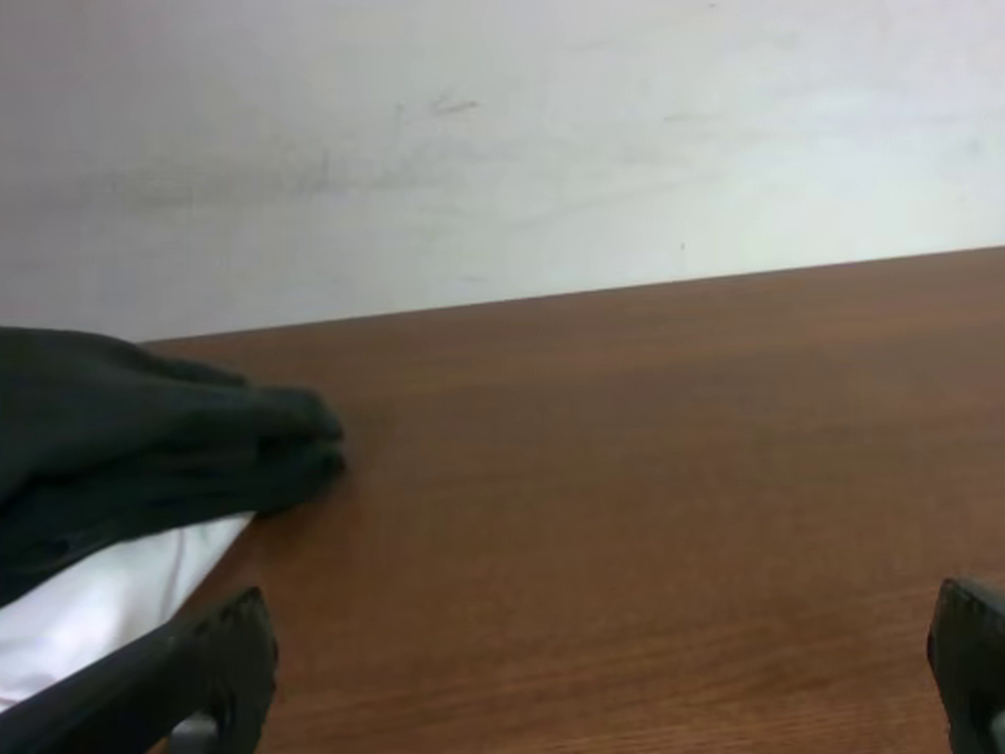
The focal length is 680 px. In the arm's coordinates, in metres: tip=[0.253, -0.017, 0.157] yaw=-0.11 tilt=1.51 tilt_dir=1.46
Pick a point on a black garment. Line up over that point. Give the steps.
Black garment: at (109, 442)
Spot straight below the gripper: below the picture
Error right in the picture ≈ -0.211 m
Error up in the picture ≈ 0.162 m
Picture right, in the arm's axes = (cos(yaw), sin(yaw)) = (cos(-0.11), sin(-0.11)) = (0.994, -0.110)
Picture up, in the arm's axes = (-sin(yaw), cos(yaw)) = (0.110, 0.994)
Move = error right * picture right + error up * picture up = -0.211 * (0.994, -0.110) + 0.162 * (0.110, 0.994) = (-0.192, 0.184) m
Target = tip + move = (0.253, -0.017) + (-0.192, 0.184) = (0.061, 0.167) m
Length of the move = sqrt((-0.192)^2 + 0.184^2) = 0.266 m
Lined up already (within 0.02 m)? 0.266 >= 0.02, so no
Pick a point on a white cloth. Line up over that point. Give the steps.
White cloth: at (118, 593)
Spot straight below the gripper: below the picture
Error right in the picture ≈ -0.215 m
Error up in the picture ≈ 0.134 m
Picture right, in the arm's axes = (cos(yaw), sin(yaw)) = (cos(-0.11), sin(-0.11)) = (0.994, -0.110)
Picture up, in the arm's axes = (-sin(yaw), cos(yaw)) = (0.110, 0.994)
Move = error right * picture right + error up * picture up = -0.215 * (0.994, -0.110) + 0.134 * (0.110, 0.994) = (-0.199, 0.157) m
Target = tip + move = (0.253, -0.017) + (-0.199, 0.157) = (0.054, 0.140) m
Length of the move = sqrt((-0.199)^2 + 0.157^2) = 0.253 m
Lined up already (within 0.02 m)? 0.253 >= 0.02, so no
